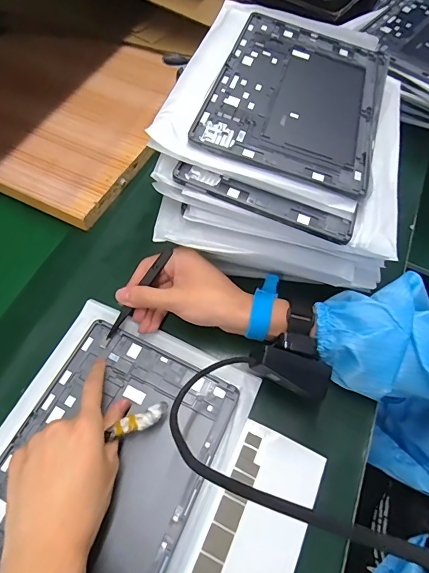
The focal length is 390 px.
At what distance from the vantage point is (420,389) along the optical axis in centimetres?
38.3

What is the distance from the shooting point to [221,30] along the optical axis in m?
0.437

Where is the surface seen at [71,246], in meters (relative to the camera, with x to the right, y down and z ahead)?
(-0.173, -0.050, 0.477)

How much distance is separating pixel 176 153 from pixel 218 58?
0.488 feet

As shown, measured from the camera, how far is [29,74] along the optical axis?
57.8 cm

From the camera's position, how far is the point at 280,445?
15.20 inches

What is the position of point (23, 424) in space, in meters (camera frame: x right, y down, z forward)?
(-0.174, 0.123, 0.379)

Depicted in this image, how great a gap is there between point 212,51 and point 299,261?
0.252 m

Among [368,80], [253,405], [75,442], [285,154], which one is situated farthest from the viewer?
[368,80]

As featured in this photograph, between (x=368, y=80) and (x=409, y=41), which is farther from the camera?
(x=409, y=41)

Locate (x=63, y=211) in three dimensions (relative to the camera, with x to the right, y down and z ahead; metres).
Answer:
(-0.180, -0.091, 0.466)

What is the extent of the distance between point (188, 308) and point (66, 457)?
15.2 centimetres

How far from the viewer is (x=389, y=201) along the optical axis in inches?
14.33

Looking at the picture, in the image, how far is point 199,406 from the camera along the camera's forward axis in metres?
0.395

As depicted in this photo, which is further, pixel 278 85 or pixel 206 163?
pixel 278 85

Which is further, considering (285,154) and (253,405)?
(253,405)

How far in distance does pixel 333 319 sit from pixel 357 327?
0.022m

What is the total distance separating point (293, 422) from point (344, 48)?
44.2 centimetres

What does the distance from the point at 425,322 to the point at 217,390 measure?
206 millimetres

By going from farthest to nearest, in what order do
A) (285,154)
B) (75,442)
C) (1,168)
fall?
1. (1,168)
2. (285,154)
3. (75,442)

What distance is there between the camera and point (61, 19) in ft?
2.122

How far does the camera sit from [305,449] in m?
0.386

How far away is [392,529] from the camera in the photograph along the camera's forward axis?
465 mm
